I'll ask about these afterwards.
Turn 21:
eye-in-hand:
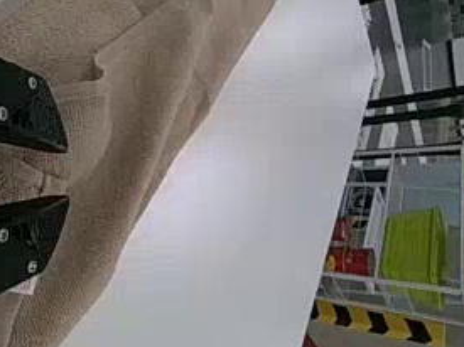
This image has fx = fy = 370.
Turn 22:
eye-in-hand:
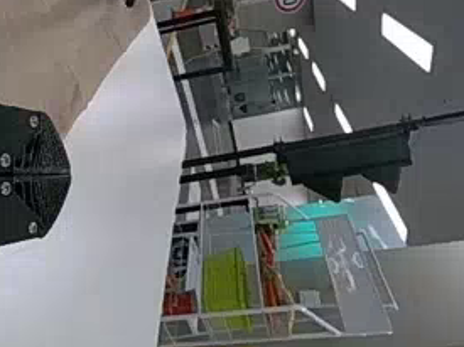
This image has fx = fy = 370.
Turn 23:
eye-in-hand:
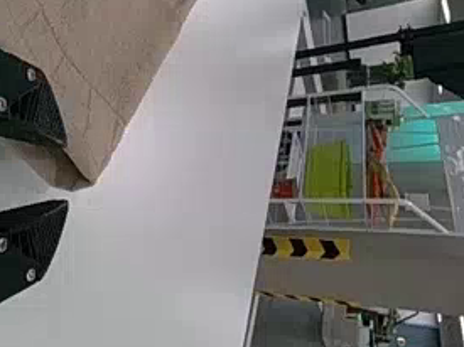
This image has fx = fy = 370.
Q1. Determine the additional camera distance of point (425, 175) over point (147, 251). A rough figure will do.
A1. 207 centimetres

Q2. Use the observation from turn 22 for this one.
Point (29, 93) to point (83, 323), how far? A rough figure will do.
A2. 26 centimetres

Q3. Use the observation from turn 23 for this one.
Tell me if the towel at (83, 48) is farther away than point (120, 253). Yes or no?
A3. no

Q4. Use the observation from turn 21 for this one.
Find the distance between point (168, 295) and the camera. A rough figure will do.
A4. 33 centimetres

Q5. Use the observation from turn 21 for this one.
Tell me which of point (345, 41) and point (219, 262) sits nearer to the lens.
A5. point (219, 262)

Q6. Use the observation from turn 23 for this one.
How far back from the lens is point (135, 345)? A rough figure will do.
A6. 31 centimetres

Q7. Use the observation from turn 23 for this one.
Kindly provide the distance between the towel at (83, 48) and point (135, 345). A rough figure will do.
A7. 25 centimetres

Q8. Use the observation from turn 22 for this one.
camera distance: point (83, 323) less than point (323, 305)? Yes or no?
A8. yes

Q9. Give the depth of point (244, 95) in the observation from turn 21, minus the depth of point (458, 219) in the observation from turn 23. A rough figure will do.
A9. -124 centimetres

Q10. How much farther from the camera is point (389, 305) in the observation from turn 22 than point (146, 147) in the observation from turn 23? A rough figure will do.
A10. 165 centimetres

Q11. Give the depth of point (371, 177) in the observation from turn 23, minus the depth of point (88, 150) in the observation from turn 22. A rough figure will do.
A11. 121 centimetres

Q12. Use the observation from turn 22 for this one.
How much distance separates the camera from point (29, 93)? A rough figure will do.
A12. 33 centimetres

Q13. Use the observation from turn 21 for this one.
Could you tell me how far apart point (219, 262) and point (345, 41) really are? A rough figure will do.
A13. 58 centimetres

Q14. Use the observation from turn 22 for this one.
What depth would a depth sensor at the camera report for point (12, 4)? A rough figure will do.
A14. 32 centimetres

